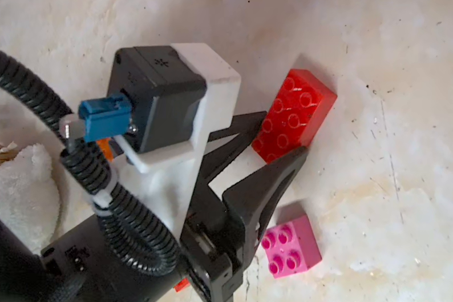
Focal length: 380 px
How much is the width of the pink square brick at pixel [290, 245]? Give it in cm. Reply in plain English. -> Around 3.7 cm, I'd say.
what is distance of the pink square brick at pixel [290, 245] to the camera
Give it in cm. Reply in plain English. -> Looks like 26.4 cm.
